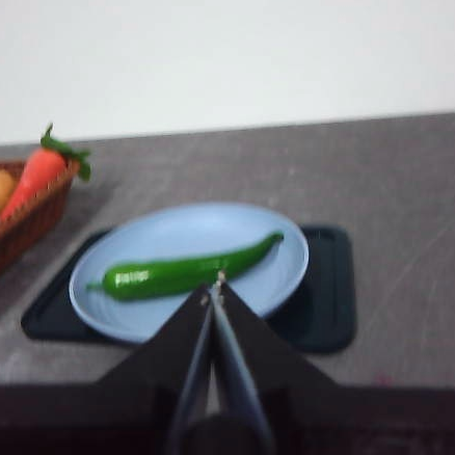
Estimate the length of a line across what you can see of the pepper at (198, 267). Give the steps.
True span ~ 13.9 cm
Opposite edges: (103, 288), (265, 254)
Span in the image = sqrt((265 - 103)**2 + (288 - 254)**2) = 166 px
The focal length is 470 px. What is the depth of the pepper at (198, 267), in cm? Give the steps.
Depth = focal length * true span / span in the image = 470 * 13.9 / 166 = 39.4 cm
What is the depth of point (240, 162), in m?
0.645
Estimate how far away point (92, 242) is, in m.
0.495
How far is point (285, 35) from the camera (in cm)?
70.0
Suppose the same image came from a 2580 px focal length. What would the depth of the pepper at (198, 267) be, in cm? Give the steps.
Depth = focal length * true span / span in the image = 2580 * 13.9 / 166 = 216.0 cm
